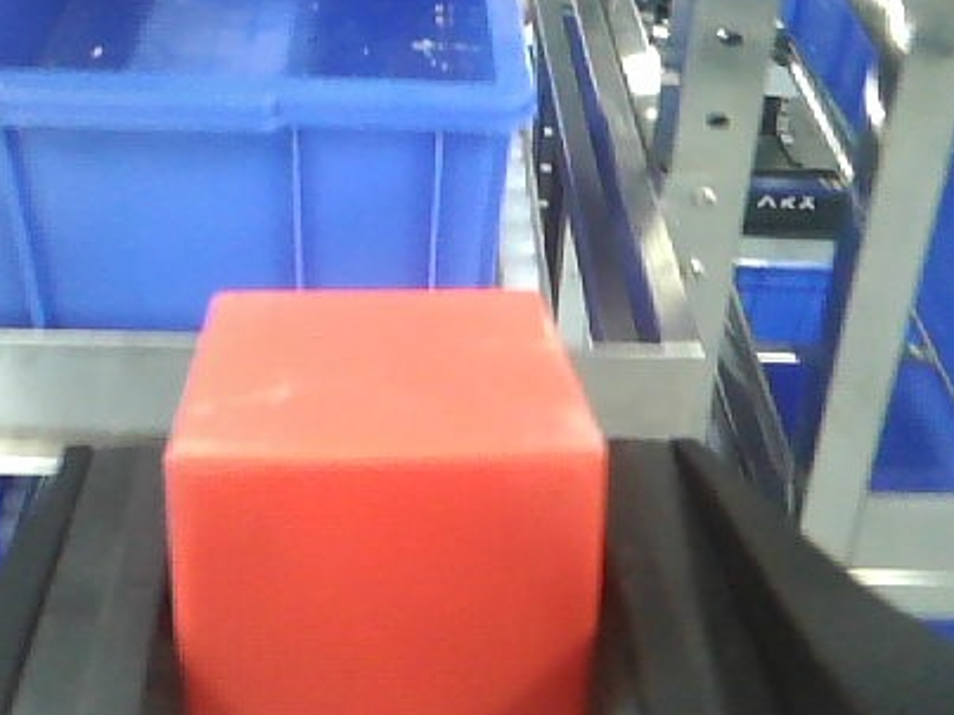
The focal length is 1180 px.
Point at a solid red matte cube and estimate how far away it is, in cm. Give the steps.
Position in the image: (387, 455)
Edges: (171, 549), (602, 549)
Span in pixels = 602 - 171 = 431 px
Real span ≈ 3.3 cm
Distance = focal length × real span / span in pixels = 1180 × 3.3 / 431 = 9.0 cm
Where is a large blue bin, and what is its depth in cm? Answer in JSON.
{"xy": [181, 43], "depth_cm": 91.1}
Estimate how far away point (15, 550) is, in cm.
9.7
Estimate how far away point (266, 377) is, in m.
0.096
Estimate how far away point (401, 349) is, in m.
0.101
